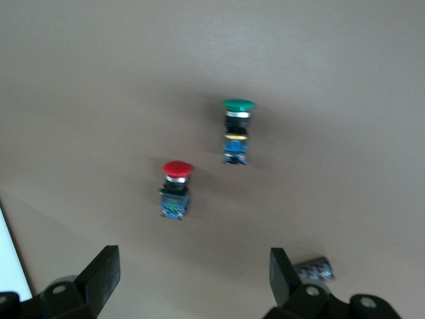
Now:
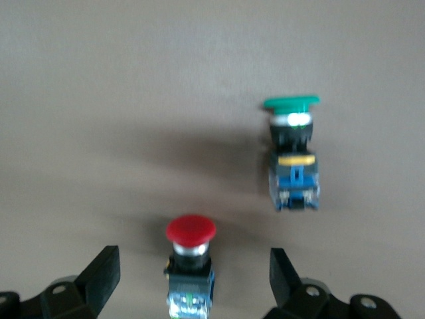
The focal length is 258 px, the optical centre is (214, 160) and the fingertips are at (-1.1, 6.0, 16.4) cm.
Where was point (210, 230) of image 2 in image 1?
[188, 170]
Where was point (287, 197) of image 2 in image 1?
[229, 156]
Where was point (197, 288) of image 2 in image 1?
[177, 202]
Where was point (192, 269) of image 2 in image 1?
[176, 190]
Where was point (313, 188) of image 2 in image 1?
[243, 152]
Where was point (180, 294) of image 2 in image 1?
[167, 204]
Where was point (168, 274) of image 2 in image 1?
[161, 192]
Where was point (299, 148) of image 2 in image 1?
[239, 130]
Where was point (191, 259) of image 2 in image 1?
[175, 185]
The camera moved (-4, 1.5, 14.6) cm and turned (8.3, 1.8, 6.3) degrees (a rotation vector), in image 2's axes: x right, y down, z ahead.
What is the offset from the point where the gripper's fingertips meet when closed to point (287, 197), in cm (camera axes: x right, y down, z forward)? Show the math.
Same point in image 1: (229, 156)
Lens distortion: small
With the camera's turn undone = (229, 156) rotated by (-8.3, -1.8, -6.3) degrees = (223, 192)
Shift in x = 223 - 287 = -64 px
Pixels from centre = 223 - 214 = 9 px
Depth = (focal length × move right - pixels from centre × move ahead) / shift = (258 × (-4) - 9 × 14.6) / (-64) = (-1032 - 131.4) / (-64) = -1163.4 / (-64) = 18.2 cm
Right of the camera = (x - centre x) × depth / focal length = (287 - 214) × 18.2 / 258 = 5.1 cm
Down from the camera = (y - centre y) × depth / focal length = (197 - 160) × 18.2 / 258 = 2.6 cm
From the fingertips = (right, down, depth) - fingertips = (5.1, 2.6, 18.2) - (-1.1, 6.0, 16.4) = (6.2, -3.4, 1.8) cm
Between the fingers? no
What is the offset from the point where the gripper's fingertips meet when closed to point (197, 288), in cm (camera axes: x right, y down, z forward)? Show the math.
Same point in image 1: (177, 202)
Lens distortion: small
With the camera's turn undone = (177, 202) rotated by (-8.3, -1.8, -6.3) degrees = (174, 246)
Shift in y = 246 - 288 = -42 px
Pixels from centre = 246 - 160 = 86 px
Depth = (focal length × move down - pixels from centre × move ahead) / shift = (258 × 1.5 - 86 × 14.6) / (-42) = (387 - 1255.6) / (-42) = -868.6 / (-42) = 20.7 cm
Right of the camera = (x - centre x) × depth / focal length = (197 - 214) × 20.7 / 258 = -1.4 cm
Down from the camera = (y - centre y) × depth / focal length = (288 - 160) × 20.7 / 258 = 10.3 cm
From the fingertips = (right, down, depth) - fingertips = (-1.4, 10.3, 20.7) - (-1.1, 6.0, 16.4) = (-0.3, 4.3, 4.3) cm
Between the fingers? no
